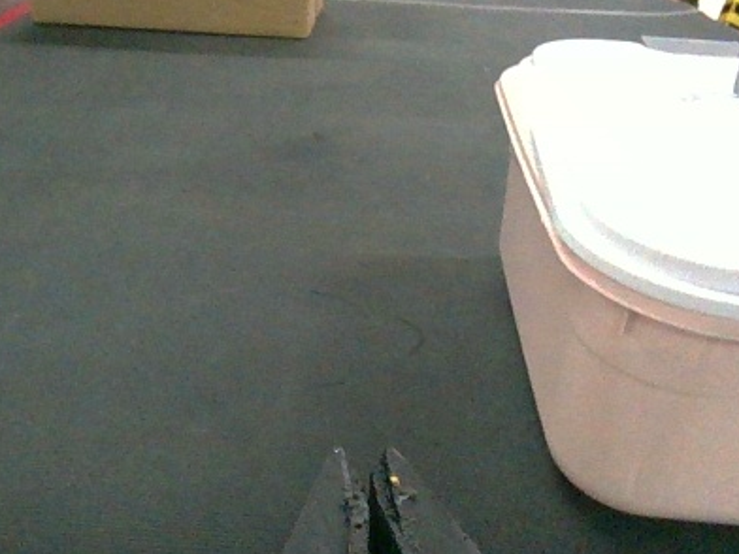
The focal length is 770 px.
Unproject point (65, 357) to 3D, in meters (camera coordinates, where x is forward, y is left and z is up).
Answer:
(0.466, 0.195, -0.051)

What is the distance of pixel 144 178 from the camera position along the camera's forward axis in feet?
2.355

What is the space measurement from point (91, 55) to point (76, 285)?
663 millimetres

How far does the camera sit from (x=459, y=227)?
66.9cm

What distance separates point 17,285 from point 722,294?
457mm

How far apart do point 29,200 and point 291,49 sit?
0.606 m

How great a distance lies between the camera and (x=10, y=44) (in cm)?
111.3

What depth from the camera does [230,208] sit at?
2.202 ft

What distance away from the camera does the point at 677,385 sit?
320mm

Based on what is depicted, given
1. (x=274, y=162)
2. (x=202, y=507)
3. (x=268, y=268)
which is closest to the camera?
(x=202, y=507)

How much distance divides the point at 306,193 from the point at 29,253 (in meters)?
0.255

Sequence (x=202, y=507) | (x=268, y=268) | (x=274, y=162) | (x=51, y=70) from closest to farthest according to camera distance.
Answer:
(x=202, y=507) → (x=268, y=268) → (x=274, y=162) → (x=51, y=70)

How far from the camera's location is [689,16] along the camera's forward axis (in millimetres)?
1588

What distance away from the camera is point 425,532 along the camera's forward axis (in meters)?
0.080

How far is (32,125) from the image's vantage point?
0.822m

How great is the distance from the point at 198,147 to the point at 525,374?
461 millimetres

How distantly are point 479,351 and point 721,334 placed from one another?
0.740 ft

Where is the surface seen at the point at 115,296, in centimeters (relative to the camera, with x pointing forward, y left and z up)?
(53.1, 18.3, -1.4)

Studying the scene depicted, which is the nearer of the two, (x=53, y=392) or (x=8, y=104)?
(x=53, y=392)

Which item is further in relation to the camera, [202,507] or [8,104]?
[8,104]

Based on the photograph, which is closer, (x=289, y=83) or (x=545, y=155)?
(x=545, y=155)

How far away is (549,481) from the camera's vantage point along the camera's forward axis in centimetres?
40.8

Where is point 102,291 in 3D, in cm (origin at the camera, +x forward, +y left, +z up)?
(53.7, 19.5, -1.0)
